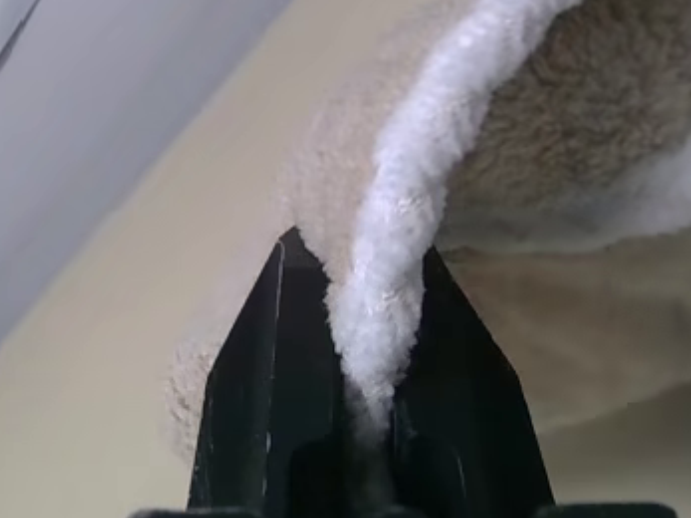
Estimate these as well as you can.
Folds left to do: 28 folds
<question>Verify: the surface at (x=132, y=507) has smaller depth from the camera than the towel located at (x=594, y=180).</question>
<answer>No</answer>
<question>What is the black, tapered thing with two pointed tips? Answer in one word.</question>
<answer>Gripper</answer>
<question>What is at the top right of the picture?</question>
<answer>It is a fluffy brown fabric with a white edge, like a towel or blanket.</answer>
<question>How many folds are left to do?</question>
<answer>There are 28 folds left to do.</answer>
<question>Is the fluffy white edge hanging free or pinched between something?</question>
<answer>It is pinched between the two dark jaws.</answer>
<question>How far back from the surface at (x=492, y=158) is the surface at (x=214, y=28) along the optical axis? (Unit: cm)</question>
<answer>107.2cm</answer>
